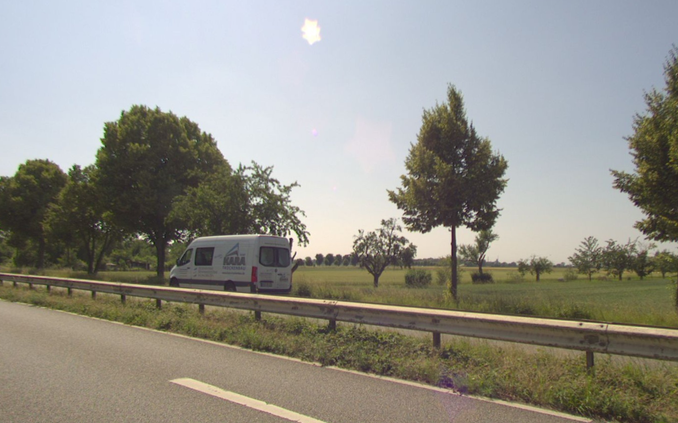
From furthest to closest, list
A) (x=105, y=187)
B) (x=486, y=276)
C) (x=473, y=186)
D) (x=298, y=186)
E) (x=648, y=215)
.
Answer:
(x=486, y=276) > (x=105, y=187) > (x=298, y=186) > (x=473, y=186) > (x=648, y=215)

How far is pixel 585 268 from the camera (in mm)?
74244

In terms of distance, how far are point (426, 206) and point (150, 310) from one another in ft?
46.2

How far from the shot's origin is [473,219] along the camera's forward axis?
24.5 m

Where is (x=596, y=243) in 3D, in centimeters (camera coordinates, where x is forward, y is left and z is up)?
(7407, -3878, -460)

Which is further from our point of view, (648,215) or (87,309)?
(648,215)

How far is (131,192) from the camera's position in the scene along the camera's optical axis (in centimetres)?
3785

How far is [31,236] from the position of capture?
68.6 m

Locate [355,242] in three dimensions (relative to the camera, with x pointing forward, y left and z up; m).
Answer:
(44.62, -1.45, -2.71)

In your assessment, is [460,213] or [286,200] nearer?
[460,213]

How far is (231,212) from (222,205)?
2.76 feet

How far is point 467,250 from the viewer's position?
58.5m

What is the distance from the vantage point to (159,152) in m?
38.9

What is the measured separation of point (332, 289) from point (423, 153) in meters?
7.78

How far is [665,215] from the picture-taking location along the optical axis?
18.3 metres

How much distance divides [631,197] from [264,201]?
21.3 meters

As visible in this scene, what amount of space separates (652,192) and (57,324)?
61.2 ft

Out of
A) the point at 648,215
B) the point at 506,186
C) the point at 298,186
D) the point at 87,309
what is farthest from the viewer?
the point at 298,186

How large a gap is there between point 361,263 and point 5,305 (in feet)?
106

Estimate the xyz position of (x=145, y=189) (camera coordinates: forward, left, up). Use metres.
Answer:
(36.70, 14.00, 1.47)

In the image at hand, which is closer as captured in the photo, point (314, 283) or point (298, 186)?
point (314, 283)

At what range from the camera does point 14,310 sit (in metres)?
14.2

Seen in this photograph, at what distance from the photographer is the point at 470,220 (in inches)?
976
